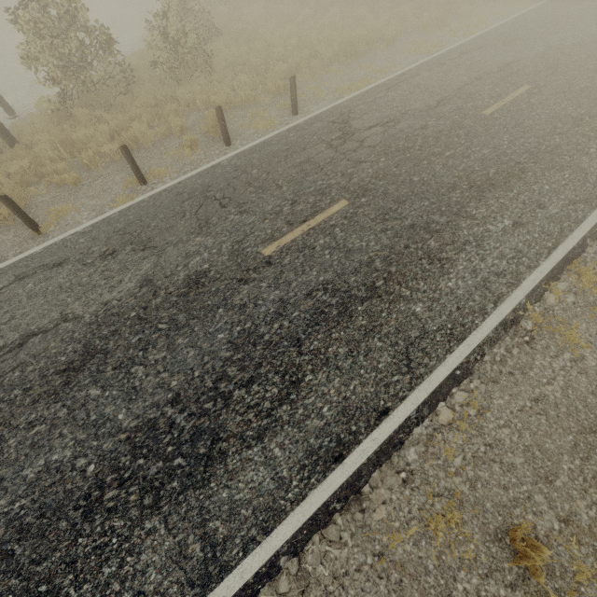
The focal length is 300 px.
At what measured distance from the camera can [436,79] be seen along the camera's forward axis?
9477mm

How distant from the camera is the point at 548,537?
3459 mm

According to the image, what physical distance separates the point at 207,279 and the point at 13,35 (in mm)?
25352

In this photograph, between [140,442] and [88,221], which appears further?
[88,221]

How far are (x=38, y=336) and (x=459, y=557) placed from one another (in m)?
6.92

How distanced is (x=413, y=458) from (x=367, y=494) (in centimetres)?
77

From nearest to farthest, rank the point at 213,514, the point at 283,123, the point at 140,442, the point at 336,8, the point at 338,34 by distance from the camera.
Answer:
the point at 213,514 → the point at 140,442 → the point at 283,123 → the point at 338,34 → the point at 336,8

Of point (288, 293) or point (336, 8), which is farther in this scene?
point (336, 8)

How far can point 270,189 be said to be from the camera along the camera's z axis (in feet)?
22.7

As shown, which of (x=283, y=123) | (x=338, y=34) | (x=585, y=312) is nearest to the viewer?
(x=585, y=312)

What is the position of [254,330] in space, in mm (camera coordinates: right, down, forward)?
(-727, 528, 4898)

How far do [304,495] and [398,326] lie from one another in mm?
2771

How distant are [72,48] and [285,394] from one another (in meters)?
12.1

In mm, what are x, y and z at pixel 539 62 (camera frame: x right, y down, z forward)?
(7725, -7575, 9562)

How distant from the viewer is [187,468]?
389cm

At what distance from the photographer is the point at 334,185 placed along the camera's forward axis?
22.4 feet

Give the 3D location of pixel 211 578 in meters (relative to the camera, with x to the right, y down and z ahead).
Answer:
(-0.97, 3.13, 3.33)

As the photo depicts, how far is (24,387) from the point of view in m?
4.60

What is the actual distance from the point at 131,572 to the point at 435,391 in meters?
4.35

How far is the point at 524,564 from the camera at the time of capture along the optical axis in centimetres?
335

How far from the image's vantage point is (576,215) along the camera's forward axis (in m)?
5.95

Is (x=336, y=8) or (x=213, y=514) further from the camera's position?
(x=336, y=8)

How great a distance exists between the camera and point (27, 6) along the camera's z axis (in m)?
8.49
